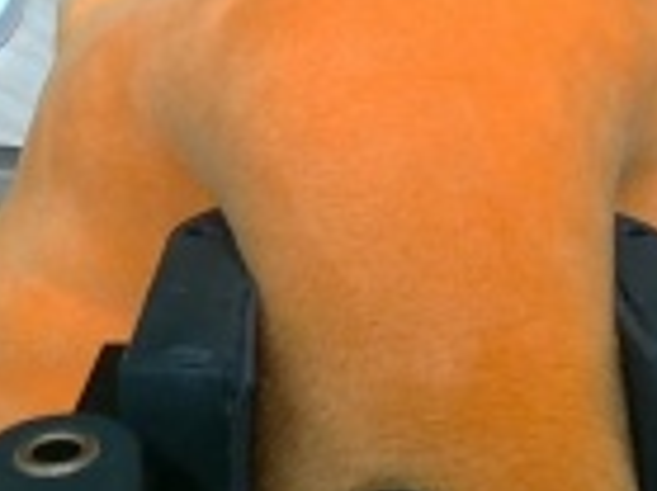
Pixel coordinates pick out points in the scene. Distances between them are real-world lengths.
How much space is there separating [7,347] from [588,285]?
2.62 inches

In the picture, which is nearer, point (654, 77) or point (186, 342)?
point (186, 342)

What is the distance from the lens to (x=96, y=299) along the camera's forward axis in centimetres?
11.1

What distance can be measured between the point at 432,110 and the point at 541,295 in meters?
0.017

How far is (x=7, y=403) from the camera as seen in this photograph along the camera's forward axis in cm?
11.1

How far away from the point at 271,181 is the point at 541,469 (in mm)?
31

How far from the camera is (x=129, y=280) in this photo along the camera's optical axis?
10.9 centimetres

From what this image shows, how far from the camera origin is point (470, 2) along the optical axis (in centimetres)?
8.9

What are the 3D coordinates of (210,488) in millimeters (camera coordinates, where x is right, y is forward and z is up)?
(-8, 73, -17)

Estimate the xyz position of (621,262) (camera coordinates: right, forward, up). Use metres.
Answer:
(0.026, 0.090, -0.001)

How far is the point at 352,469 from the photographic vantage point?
0.077 meters

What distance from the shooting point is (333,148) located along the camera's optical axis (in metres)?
0.083

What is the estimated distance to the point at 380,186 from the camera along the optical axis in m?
0.081

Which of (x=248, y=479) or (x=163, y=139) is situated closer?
(x=248, y=479)

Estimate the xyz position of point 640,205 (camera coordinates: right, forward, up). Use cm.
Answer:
(3.3, 10.7, 0.4)

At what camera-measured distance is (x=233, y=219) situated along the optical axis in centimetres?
8.9

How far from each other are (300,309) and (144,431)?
0.62 inches

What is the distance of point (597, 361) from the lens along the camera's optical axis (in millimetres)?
79

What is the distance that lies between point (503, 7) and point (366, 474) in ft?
0.137

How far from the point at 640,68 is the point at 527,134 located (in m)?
0.021
